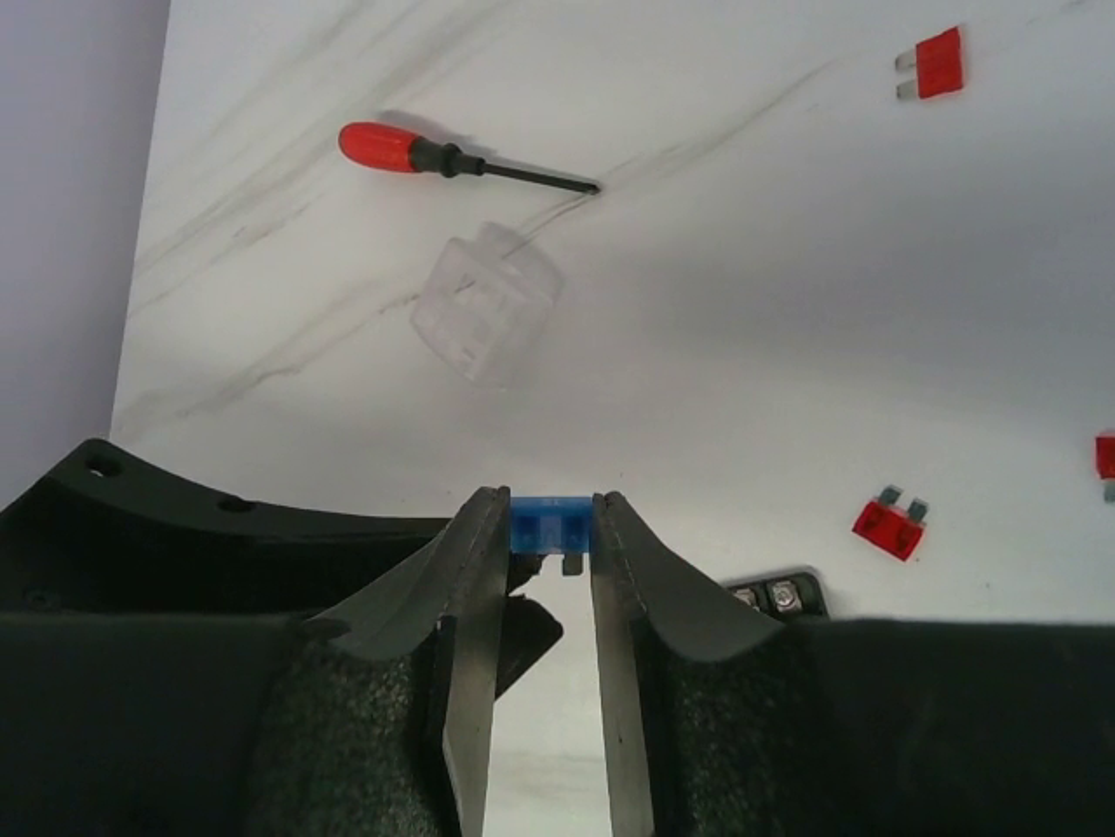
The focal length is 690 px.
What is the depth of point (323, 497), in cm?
40.4
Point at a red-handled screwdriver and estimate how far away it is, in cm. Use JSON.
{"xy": [370, 143], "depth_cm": 35.7}
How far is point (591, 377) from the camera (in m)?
0.292
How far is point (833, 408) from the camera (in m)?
0.234
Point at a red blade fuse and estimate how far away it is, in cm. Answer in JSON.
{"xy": [934, 60], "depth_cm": 21.7}
